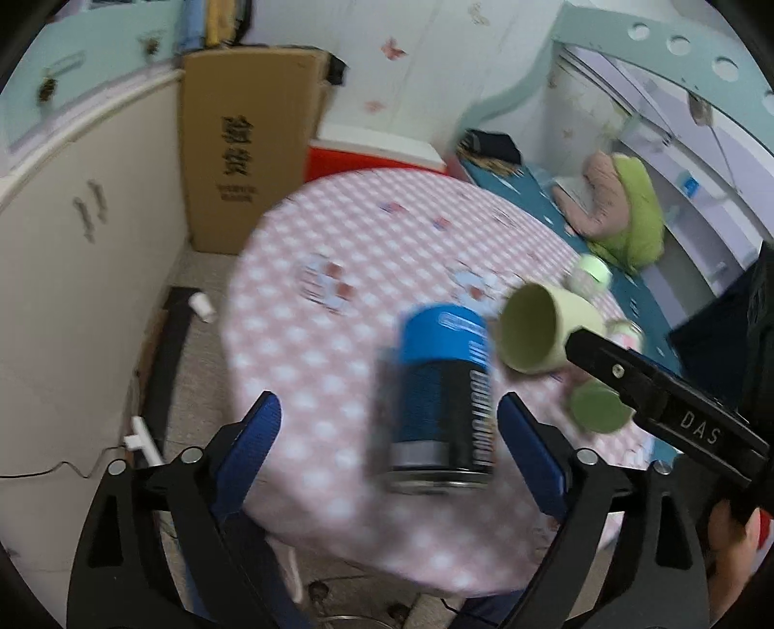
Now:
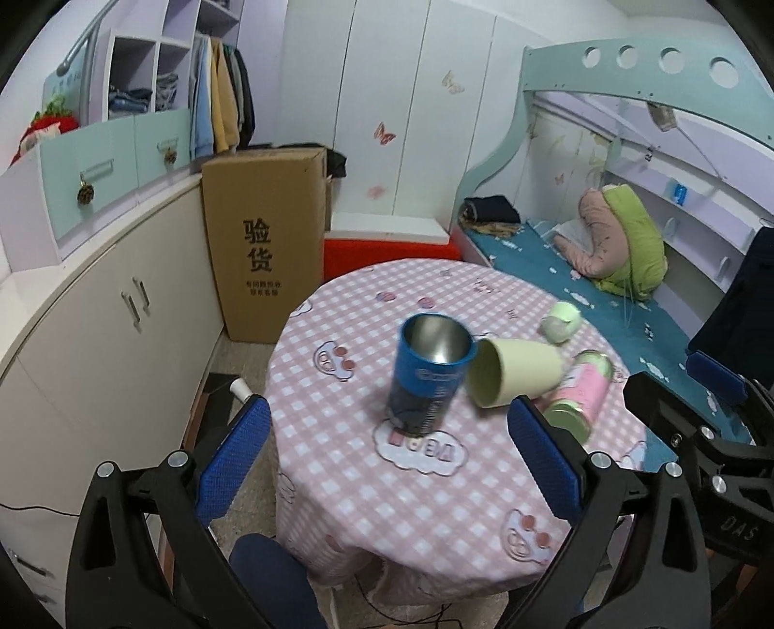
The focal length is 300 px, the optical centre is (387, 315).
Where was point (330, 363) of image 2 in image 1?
[317, 286]
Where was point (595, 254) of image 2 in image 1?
[594, 216]
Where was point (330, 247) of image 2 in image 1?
[315, 156]
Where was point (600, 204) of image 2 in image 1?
[608, 170]
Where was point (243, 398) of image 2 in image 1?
[203, 314]
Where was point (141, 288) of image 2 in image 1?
[97, 192]
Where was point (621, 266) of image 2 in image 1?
[617, 235]
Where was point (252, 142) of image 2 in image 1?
[247, 40]
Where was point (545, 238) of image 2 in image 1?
[543, 186]
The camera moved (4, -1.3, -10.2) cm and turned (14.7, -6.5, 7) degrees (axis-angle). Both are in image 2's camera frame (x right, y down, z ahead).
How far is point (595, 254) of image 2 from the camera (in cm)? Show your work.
Match in image 1: (594, 216)
Lens distortion: too large to triangulate
Depth by eye ≈ 129.4 cm
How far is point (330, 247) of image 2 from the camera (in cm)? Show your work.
Match in image 1: (315, 156)
Lens distortion: too large to triangulate
Depth by eye ≈ 143.3 cm
